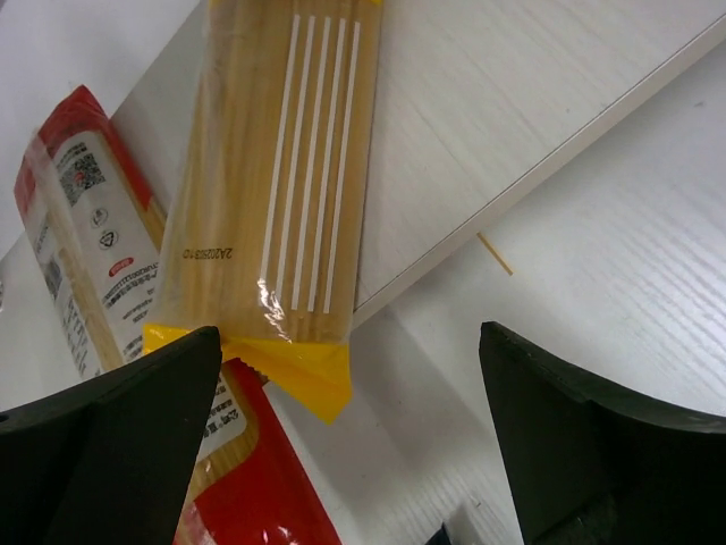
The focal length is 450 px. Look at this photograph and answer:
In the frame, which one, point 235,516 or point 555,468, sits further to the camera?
point 235,516

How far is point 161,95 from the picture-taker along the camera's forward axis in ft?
0.821

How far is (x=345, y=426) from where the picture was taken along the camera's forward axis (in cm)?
24.4

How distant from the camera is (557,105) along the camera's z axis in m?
0.143

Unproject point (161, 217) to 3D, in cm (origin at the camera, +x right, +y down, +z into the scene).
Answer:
(-10.1, -2.9, 22.2)

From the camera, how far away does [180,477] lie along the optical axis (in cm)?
11.5

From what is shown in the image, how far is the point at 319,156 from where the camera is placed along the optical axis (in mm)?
164

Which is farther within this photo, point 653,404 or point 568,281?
point 568,281

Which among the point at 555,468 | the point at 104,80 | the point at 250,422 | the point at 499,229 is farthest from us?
the point at 104,80

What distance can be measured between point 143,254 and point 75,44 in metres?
0.373

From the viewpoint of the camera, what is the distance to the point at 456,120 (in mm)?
160

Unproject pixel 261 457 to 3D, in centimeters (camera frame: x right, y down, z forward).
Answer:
(-3.8, 6.7, 16.4)

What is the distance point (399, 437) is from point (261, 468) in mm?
87

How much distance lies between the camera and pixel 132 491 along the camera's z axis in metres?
0.092

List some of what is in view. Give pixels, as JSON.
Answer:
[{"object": "loose pasta strand", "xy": [495, 253]}]

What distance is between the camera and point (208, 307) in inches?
6.16

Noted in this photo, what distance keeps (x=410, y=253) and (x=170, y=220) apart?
0.095m

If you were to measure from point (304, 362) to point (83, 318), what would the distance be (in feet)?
0.417
